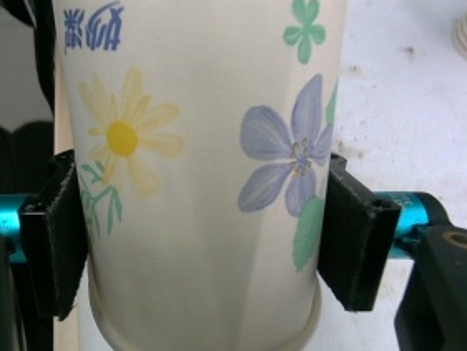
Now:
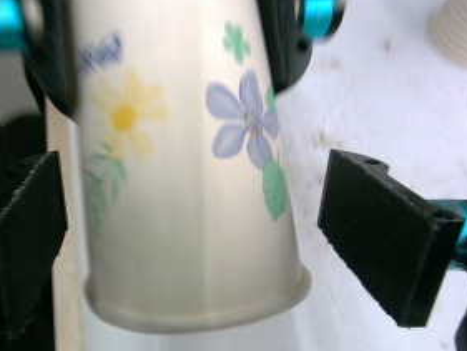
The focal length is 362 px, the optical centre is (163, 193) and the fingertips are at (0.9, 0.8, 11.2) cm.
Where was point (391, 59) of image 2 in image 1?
[415, 64]
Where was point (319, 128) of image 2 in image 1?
[338, 138]
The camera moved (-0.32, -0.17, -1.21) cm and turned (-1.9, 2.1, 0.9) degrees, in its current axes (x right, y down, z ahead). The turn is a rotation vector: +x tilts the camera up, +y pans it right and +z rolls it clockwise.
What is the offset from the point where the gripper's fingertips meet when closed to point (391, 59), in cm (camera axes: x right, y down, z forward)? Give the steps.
Match in image 1: (415, 64)
Lens distortion: small
Without the rotation = (415, 64) rotated by (1.9, -2.1, -0.9) degrees = (397, 50)
Shift in y = 50 − 59 = -9 px, too small to triangulate
Estimated depth ≈ 28.2 cm
Right of the camera ≈ 18.0 cm
Down from the camera ≈ -10.6 cm
Offset = (right, down, depth) − fingertips = (18.0, -10.6, 28.2) − (0.9, 0.8, 11.2) = (17.1, -11.4, 17.0) cm
Between the fingers? no
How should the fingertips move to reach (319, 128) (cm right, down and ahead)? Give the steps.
Match in image 1: (338, 138)
Lens distortion: small
Without the rotation = (338, 138) rotated by (1.9, -2.1, -0.9) degrees = (322, 124)
Shift in y = 124 − 128 = -4 px, too small to triangulate
Estimated depth ≈ 25.3 cm
Right of the camera = (x − centre x) × depth / focal length = (319 − 163) × 25.3 / 362 = 10.9 cm
Down from the camera = (y − centre y) × depth / focal length = (128 − 193) × 25.3 / 362 = -4.5 cm
Offset = (right, down, depth) − fingertips = (10.9, -4.5, 25.3) − (0.9, 0.8, 11.2) = (10.0, -5.3, 14.1) cm
Between the fingers? no
